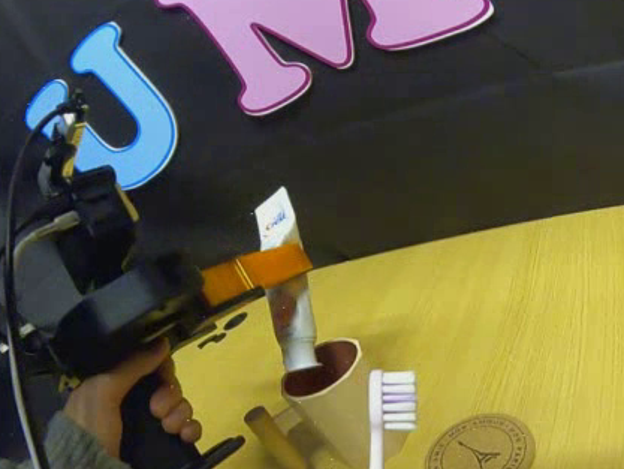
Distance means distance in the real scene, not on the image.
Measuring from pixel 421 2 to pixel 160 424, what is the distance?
53.5 centimetres

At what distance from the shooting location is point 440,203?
66.9 centimetres

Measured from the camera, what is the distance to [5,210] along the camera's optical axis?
0.951 m

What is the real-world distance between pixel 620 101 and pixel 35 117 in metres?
0.900

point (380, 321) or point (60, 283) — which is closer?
point (380, 321)

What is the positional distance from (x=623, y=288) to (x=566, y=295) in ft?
0.200

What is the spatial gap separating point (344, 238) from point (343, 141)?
0.197 metres

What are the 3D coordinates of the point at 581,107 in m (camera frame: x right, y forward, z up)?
(0.303, 0.497, 0.193)

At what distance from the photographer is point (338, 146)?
66.2 cm

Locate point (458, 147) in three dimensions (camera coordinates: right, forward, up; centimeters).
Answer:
(18.3, 60.2, 13.5)

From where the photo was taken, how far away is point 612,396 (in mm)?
281

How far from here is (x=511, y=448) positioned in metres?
0.283

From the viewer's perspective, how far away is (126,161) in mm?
788

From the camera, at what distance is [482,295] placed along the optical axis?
0.519 m

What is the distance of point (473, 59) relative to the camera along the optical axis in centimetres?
51.6

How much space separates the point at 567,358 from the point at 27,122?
0.939m

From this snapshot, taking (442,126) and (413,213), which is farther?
(413,213)

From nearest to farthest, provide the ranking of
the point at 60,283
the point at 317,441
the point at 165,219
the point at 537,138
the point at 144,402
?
the point at 144,402 → the point at 317,441 → the point at 537,138 → the point at 165,219 → the point at 60,283

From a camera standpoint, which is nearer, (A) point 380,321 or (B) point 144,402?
(B) point 144,402

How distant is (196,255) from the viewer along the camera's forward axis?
0.906 meters

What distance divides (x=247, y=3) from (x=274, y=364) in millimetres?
552

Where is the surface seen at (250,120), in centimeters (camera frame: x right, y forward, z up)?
(-8.8, 67.5, 18.8)

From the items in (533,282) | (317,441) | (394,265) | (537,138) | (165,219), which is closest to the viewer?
(317,441)
